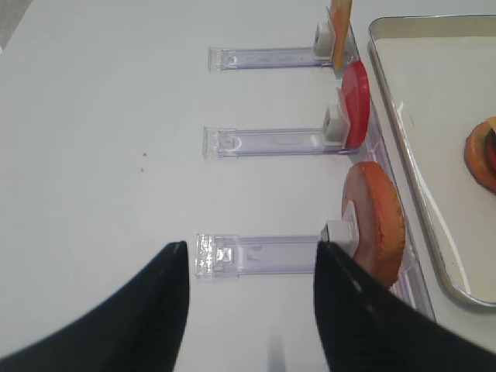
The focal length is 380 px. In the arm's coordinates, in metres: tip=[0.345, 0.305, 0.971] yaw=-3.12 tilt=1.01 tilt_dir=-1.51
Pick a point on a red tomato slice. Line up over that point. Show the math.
Red tomato slice: at (355, 115)
Going straight down, the gripper lands at: (266, 367)
Offset right in the image ≈ 0.092 m
Offset up in the image ≈ 0.197 m
Image right, in the arm's axes = (cos(yaw), sin(yaw)) = (cos(-3.12), sin(-3.12)) = (-1.000, -0.022)
Image up, in the arm's axes = (-sin(yaw), cos(yaw)) = (0.022, -1.000)
Move = offset right × image right + offset up × image up = 0.092 × (-1.000, -0.022) + 0.197 × (0.022, -1.000) = (-0.088, -0.199) m
New position = tip + move = (0.345, 0.305) + (-0.088, -0.199) = (0.257, 0.106) m
Distance to move = √((-0.088)² + (-0.199)²) = 0.218 m
Lined up to begin with (within 0.02 m)? 0.218 ≥ 0.02, so no
